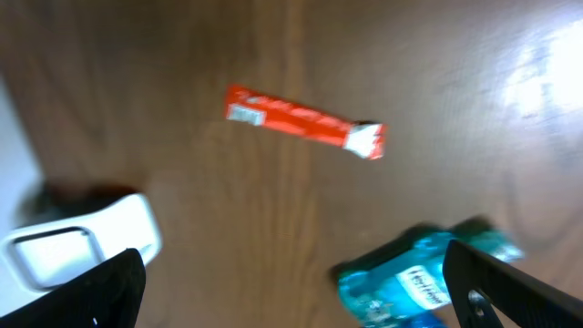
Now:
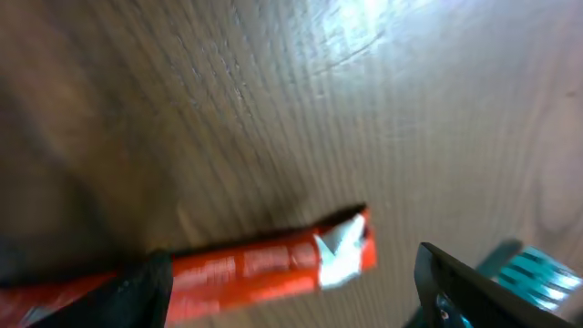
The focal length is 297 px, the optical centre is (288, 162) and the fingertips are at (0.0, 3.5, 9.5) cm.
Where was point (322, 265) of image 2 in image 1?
[350, 134]
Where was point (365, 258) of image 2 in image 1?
[377, 144]
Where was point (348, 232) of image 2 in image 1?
[368, 127]
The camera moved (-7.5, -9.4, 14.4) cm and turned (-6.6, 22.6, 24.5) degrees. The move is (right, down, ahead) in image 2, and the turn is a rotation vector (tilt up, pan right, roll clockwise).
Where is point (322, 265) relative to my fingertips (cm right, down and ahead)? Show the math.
Same point in image 1: (350, 134)
Lens distortion: small
With the camera's turn undone = (350, 134) rotated by (6.6, -22.6, -24.5) degrees = (209, 101)
Parallax in y = 101 − 265 = -164 px
Pixels from centre = 101 − 162 = -61 px
Depth = (focal length × move down − pixels from centre × move ahead) ÷ parallax = (297 × (-9.4) − (-61) × 14.4) ÷ (-164) = (-2791.8 − (-878.4)) ÷ (-164) = -1913.4 ÷ (-164) = 11.7 cm
Right of the camera = (x − centre x) × depth ÷ focal length = (322 − 288) × 11.7 ÷ 297 = 1.3 cm
Down from the camera = (y − centre y) × depth ÷ focal length = (265 − 162) × 11.7 ÷ 297 = 4.1 cm
From the fingertips = (right, down, depth) − fingertips = (1.3, 4.1, 11.7) − (0.0, 3.5, 9.5) = (1.3, 0.6, 2.2) cm
Between the fingers? no
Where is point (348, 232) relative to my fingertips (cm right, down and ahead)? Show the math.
Same point in image 1: (368, 127)
Lens distortion: small
With the camera's turn undone = (368, 127) rotated by (6.6, -22.6, -24.5) degrees = (223, 88)
Parallax in y = 88 − 232 = -144 px
Pixels from centre = 88 − 162 = -74 px
Depth = (focal length × move down − pixels from centre × move ahead) ÷ parallax = (297 × (-9.4) − (-74) × 14.4) ÷ (-144) = (-2791.8 − (-1065.6)) ÷ (-144) = -1726.2 ÷ (-144) = 12.0 cm
Right of the camera = (x − centre x) × depth ÷ focal length = (348 − 288) × 12.0 ÷ 297 = 2.4 cm
Down from the camera = (y − centre y) × depth ÷ focal length = (232 − 162) × 12.0 ÷ 297 = 2.8 cm
From the fingertips = (right, down, depth) − fingertips = (2.4, 2.8, 12.0) − (0.0, 3.5, 9.5) = (2.4, -0.7, 2.5) cm
Between the fingers? no
